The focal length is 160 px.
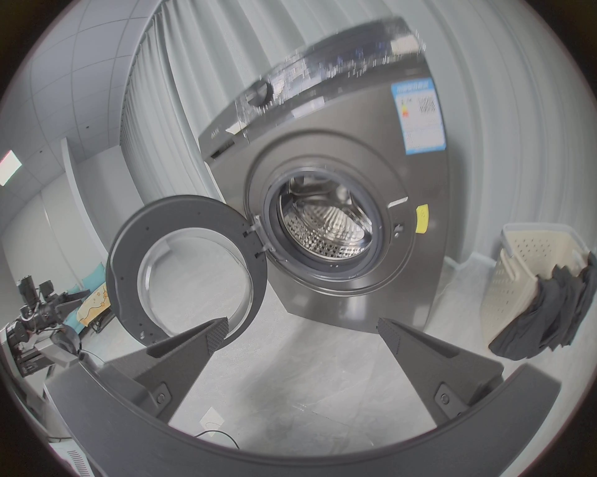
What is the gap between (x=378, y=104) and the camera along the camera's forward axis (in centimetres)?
19.1

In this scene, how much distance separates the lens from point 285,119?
0.886ft

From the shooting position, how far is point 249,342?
0.693 meters

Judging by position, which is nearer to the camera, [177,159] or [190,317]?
[190,317]

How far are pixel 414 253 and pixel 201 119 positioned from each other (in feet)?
4.506

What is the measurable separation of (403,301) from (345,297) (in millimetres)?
170

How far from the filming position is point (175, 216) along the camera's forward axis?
12.84 inches

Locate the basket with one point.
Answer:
(528, 273)

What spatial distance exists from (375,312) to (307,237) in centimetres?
34.7

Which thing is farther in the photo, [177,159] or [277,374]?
[177,159]

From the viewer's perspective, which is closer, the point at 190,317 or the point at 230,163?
the point at 230,163

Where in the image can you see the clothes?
[550,311]

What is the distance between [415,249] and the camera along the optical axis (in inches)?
11.65

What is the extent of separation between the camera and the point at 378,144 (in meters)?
0.228

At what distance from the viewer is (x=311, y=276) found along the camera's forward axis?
511mm

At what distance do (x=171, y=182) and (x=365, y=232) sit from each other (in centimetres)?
201.4

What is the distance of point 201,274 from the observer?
1560mm

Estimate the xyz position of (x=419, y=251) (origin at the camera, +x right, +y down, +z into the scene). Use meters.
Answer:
(0.255, 0.028, 0.293)

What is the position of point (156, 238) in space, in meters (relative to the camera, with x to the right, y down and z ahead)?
(-0.325, 0.001, 0.299)
